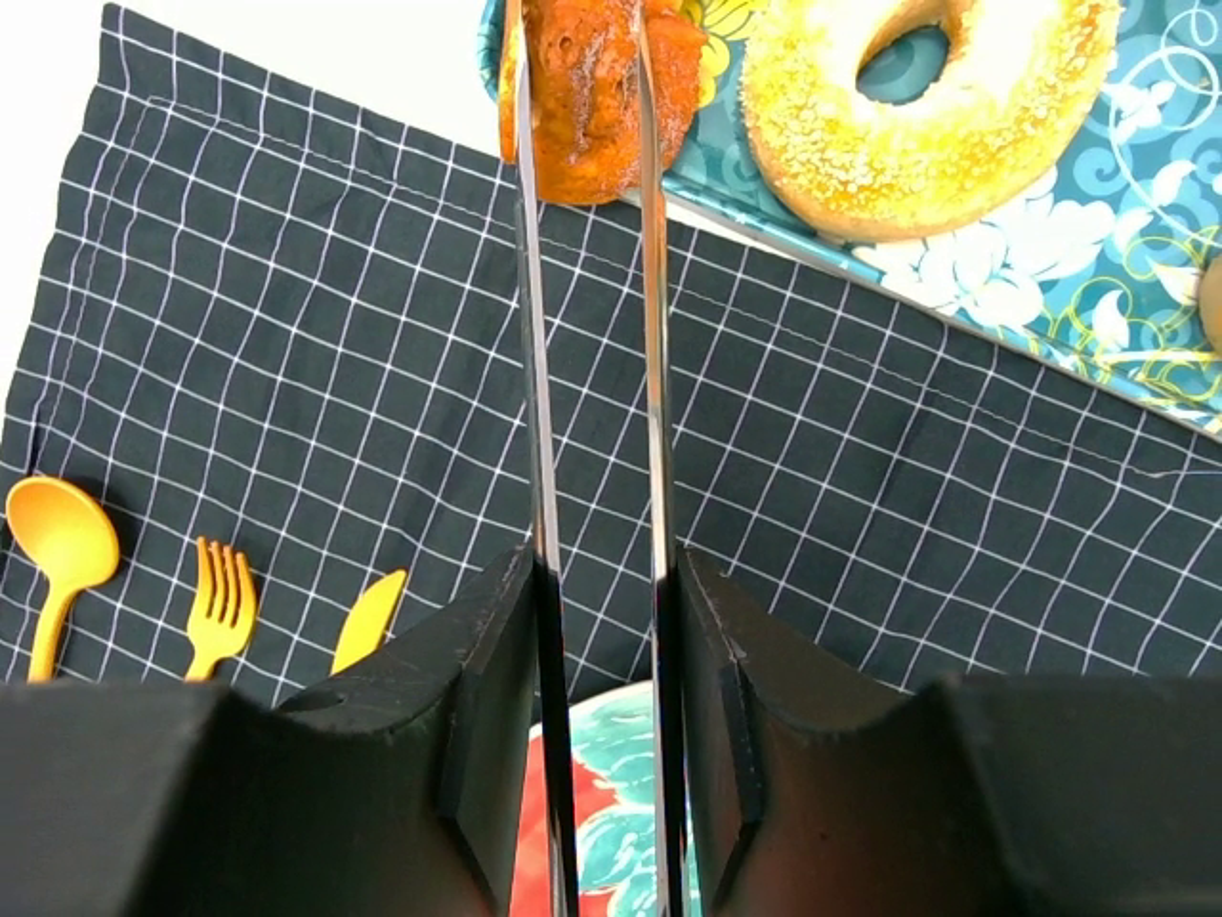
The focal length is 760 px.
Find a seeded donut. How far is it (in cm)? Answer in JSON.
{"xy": [867, 170], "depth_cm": 19.1}
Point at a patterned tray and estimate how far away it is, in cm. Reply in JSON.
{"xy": [1079, 276], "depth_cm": 22.0}
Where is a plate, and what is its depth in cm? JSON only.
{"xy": [613, 725], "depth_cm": 23.5}
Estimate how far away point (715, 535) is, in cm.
24.4
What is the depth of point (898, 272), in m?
0.226
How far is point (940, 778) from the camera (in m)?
0.031
